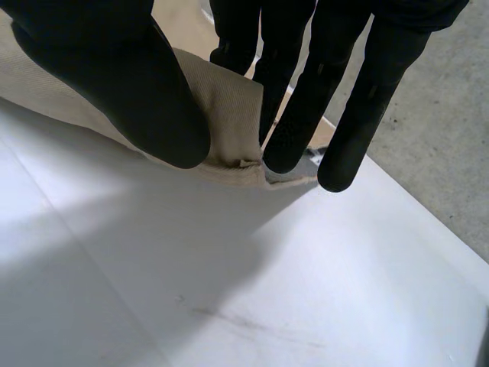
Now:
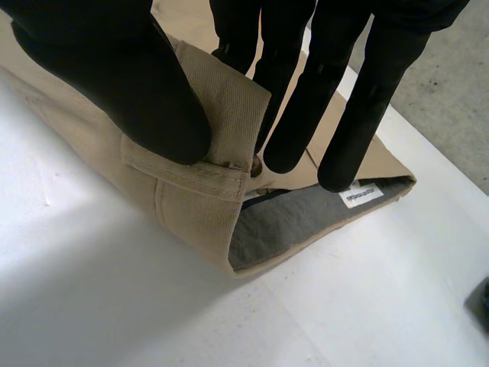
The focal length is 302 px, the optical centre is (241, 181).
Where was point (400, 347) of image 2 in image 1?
out of view
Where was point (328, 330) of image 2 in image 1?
out of view
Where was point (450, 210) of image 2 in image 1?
[429, 256]
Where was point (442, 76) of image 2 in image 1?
[401, 114]
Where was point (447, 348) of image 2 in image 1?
out of view
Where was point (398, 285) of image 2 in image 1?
out of view
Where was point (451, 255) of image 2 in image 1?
[443, 316]
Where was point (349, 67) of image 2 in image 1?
hidden
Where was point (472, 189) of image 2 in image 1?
[441, 229]
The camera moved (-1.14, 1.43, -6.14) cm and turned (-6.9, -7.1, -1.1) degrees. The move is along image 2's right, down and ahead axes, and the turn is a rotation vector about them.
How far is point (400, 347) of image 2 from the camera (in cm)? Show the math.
In image 1: out of view, so can't triangulate
Estimated depth ~ 20.7 cm
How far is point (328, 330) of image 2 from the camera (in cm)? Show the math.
In image 1: out of view, so can't triangulate
Estimated depth ~ 18.4 cm
